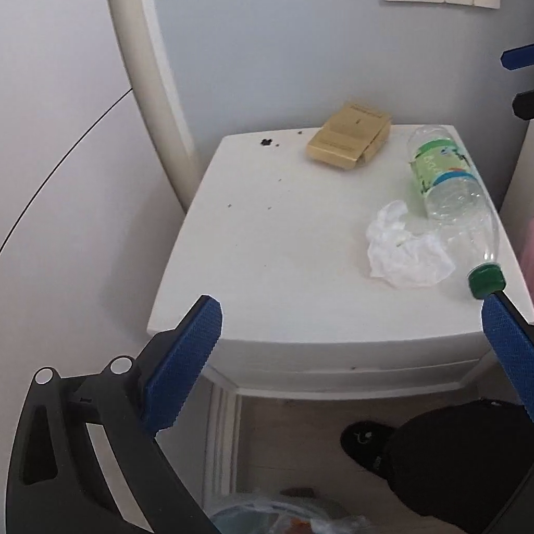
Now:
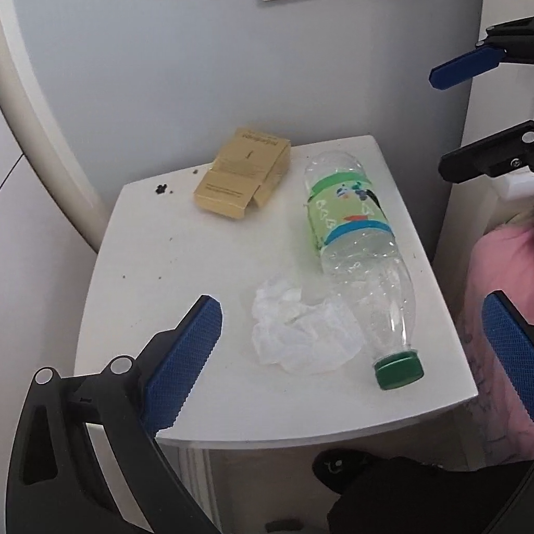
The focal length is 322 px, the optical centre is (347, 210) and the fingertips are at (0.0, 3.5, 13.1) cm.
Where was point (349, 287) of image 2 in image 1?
[442, 228]
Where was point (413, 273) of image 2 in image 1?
[496, 218]
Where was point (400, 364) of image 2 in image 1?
[489, 273]
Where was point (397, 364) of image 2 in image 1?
[486, 273]
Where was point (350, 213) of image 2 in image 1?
[452, 166]
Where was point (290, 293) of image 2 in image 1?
[397, 225]
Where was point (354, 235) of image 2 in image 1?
[455, 181]
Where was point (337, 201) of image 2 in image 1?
[442, 157]
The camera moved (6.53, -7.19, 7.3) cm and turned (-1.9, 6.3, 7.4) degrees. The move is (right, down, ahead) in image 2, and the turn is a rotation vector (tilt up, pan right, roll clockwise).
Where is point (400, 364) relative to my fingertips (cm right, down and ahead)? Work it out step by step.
Match in image 1: (489, 273)
Lens distortion: too large to triangulate
Depth ~ 19.5 cm
Right of the camera ~ 3.5 cm
Down from the camera ~ 10.3 cm
Offset = (right, down, depth) - fingertips = (3.5, 10.3, 19.5) - (0.0, 3.5, 13.1) = (3.5, 6.8, 6.4) cm
Would the fingertips close on that exact spot? no
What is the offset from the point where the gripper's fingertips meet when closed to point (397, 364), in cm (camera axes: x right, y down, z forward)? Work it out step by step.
Match in image 1: (486, 273)
Lens distortion: too large to triangulate
Depth ~ 19.5 cm
Right of the camera ~ 3.3 cm
Down from the camera ~ 10.3 cm
Offset = (right, down, depth) - fingertips = (3.3, 10.3, 19.5) - (0.0, 3.5, 13.1) = (3.3, 6.8, 6.4) cm
Would the fingertips close on that exact spot? no
